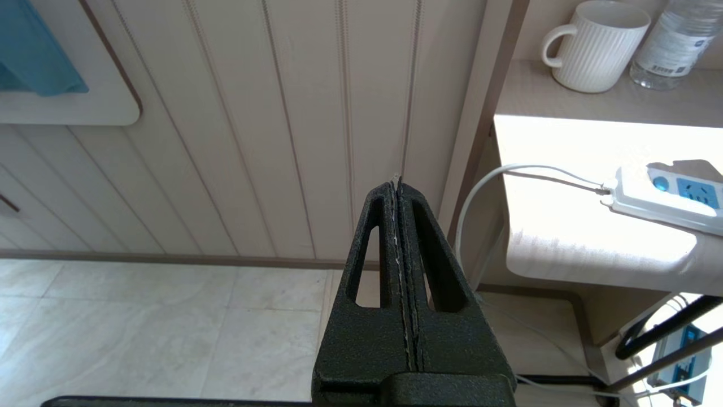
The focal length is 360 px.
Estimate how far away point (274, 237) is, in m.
0.963
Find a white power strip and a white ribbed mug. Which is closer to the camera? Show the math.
White power strip: at (674, 198), depth ≈ 34.1 cm
White ribbed mug: at (606, 29), depth ≈ 42.2 cm
Comparison: 34.1 < 42.2
Answer: white power strip
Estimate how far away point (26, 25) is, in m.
0.534
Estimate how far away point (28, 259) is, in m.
1.132
